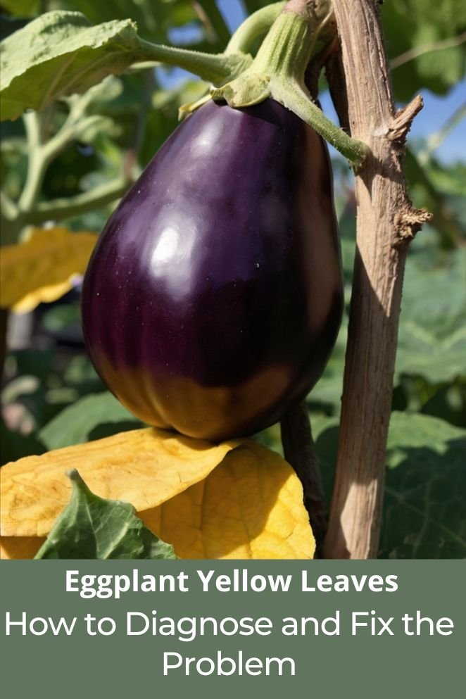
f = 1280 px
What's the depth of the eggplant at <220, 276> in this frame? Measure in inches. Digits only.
21.2
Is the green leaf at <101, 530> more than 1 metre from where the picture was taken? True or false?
false
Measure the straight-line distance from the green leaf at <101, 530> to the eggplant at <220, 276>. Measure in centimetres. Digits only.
11.7
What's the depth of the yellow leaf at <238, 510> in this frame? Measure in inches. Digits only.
22.4
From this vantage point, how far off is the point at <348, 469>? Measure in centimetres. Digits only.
58.3
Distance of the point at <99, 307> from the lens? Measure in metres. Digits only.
0.571
